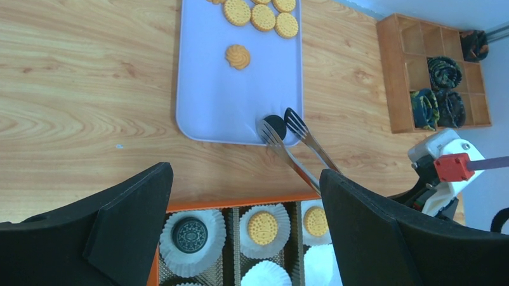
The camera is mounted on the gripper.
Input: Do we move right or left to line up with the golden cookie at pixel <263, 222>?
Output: right
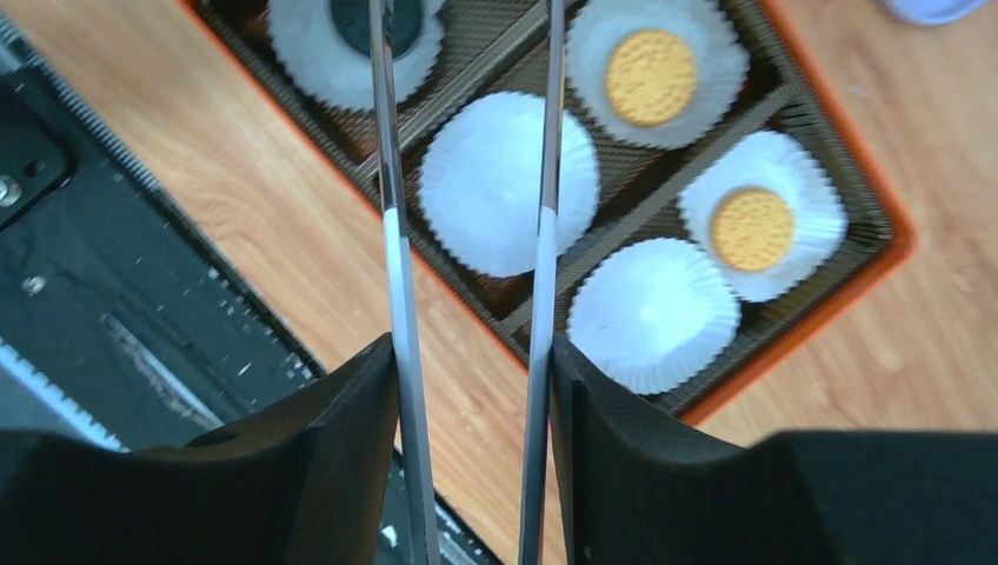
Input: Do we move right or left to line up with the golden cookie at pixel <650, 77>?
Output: right
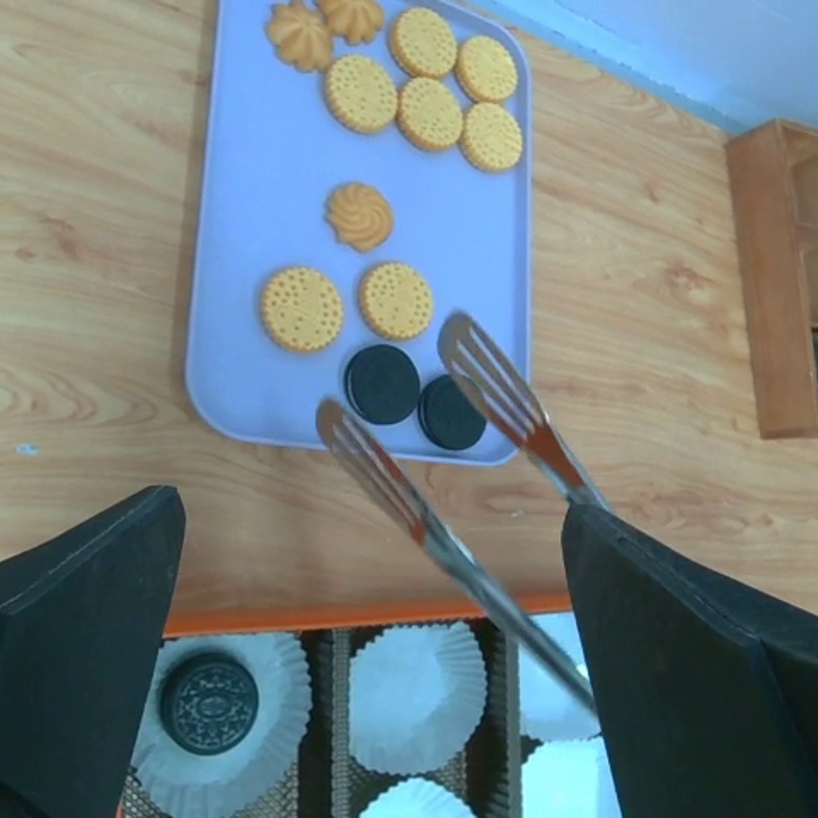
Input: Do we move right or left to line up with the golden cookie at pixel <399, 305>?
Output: right
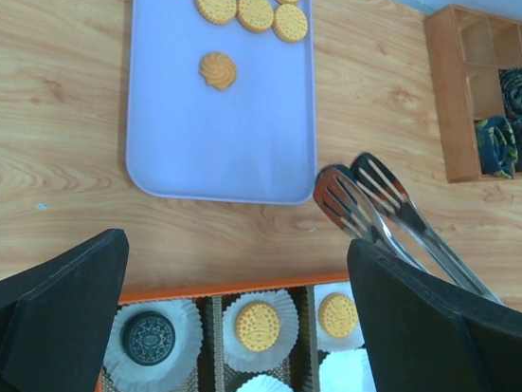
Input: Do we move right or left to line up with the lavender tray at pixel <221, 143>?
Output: left
